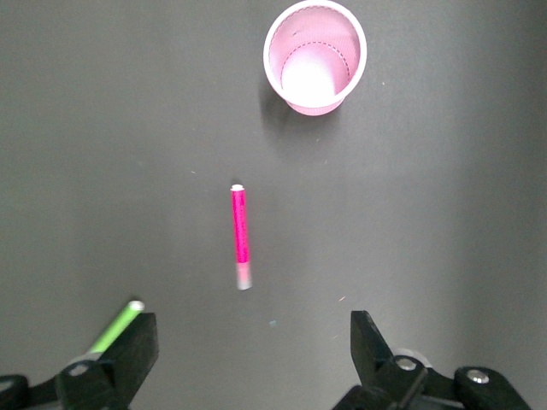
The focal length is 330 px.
> Report the depth difference of pixel (x=72, y=343) with respect to pixel (x=258, y=45).
roughly 0.093 meters
> Looking at this photo, what's the depth of pixel (x=137, y=261)?
roughly 0.441 meters
> What depth does the camera see pixel (x=461, y=336) at?
roughly 0.409 meters
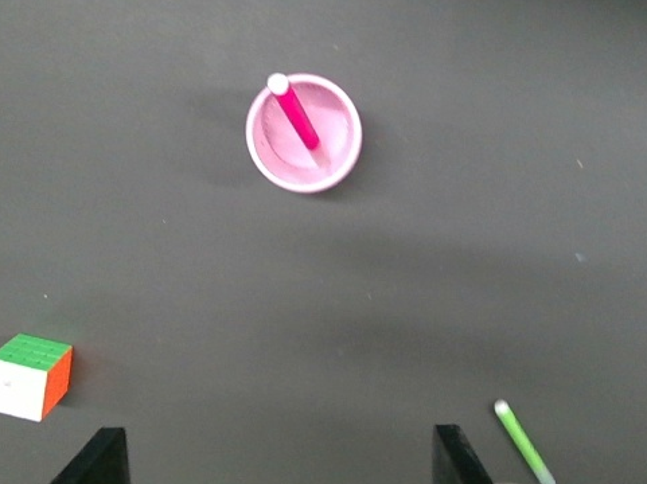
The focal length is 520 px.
> Looking at this photo, what's the depth of pixel (x=159, y=278)?
roughly 0.545 meters
> What depth does the camera see pixel (x=601, y=65) at?
roughly 0.491 meters
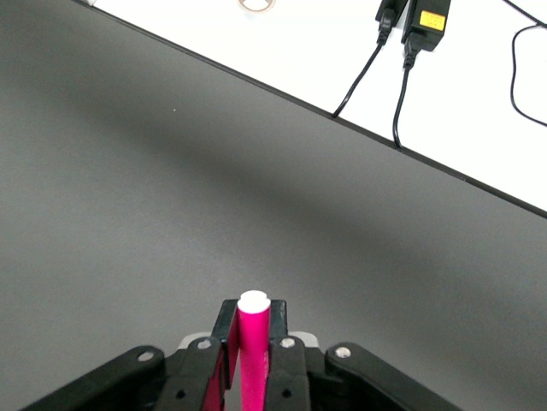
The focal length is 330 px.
> Looking at this photo, what's the depth of pixel (x=376, y=194)?
roughly 0.375 meters
> What depth does the camera see pixel (x=321, y=267) at?
roughly 0.349 meters
